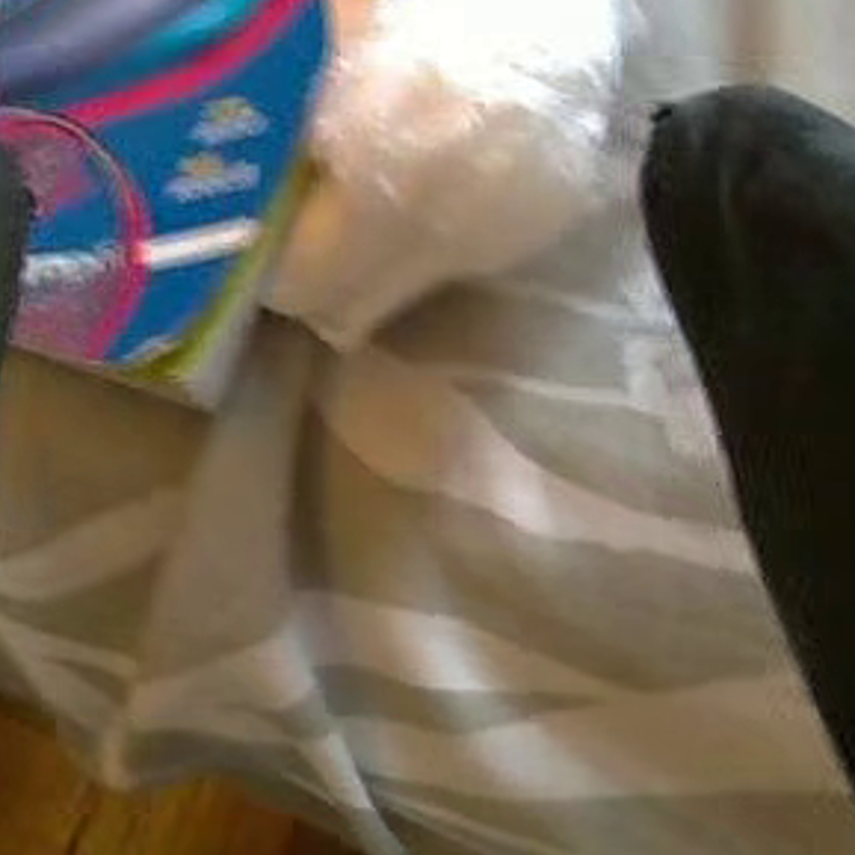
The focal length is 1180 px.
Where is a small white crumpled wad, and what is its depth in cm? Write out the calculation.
Pixel: (465, 113)
Edges: (376, 7), (569, 231)
Size in the image = sqrt((569 - 376)^2 + (231 - 7)^2) = 296 px
Real size: about 4.6 cm
Distance = focal length * real size / size in the image = 1180 * 4.6 / 296 = 18.3 cm
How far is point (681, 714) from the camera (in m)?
0.181
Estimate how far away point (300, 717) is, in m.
0.199
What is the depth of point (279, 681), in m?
0.198
